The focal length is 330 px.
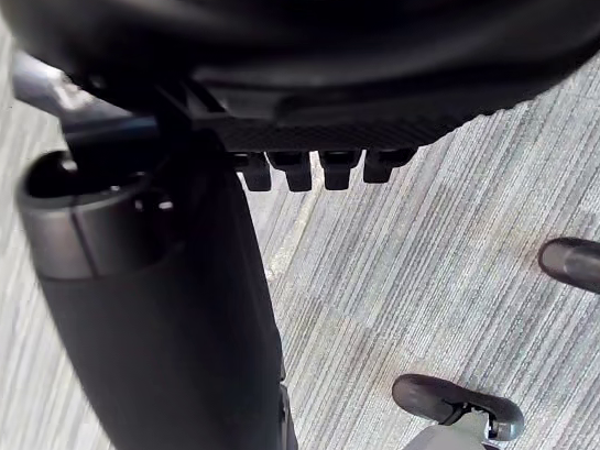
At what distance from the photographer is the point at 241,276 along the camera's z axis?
0.194 feet

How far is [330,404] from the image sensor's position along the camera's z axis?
1.957 feet

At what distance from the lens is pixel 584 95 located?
48.2 centimetres

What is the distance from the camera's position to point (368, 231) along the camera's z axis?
0.591m

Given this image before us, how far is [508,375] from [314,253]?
1.197 ft

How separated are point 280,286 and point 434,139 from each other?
23.90 inches

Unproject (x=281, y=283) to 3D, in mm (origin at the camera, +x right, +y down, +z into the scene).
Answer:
(-36, 118, 657)

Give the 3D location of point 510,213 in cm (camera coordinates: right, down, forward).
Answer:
(32.5, -1.6, 50.8)

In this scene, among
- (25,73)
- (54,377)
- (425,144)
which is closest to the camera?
(25,73)

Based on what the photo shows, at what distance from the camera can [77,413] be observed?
0.895 m

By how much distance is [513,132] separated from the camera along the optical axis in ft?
1.687

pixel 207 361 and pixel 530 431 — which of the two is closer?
pixel 207 361

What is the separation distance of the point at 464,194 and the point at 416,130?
20.88 inches

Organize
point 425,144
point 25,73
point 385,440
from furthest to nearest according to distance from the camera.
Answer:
1. point 385,440
2. point 425,144
3. point 25,73

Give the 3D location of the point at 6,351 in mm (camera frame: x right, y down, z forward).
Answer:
(-1010, 436, 1115)

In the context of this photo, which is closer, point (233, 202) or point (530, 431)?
point (233, 202)

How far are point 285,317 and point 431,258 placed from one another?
0.295 meters

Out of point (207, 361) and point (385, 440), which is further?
point (385, 440)

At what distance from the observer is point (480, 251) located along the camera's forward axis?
52.0 centimetres

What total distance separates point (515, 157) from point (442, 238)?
162mm

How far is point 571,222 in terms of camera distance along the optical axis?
477mm

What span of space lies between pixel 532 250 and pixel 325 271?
1.082 ft

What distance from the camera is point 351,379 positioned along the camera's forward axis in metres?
0.583
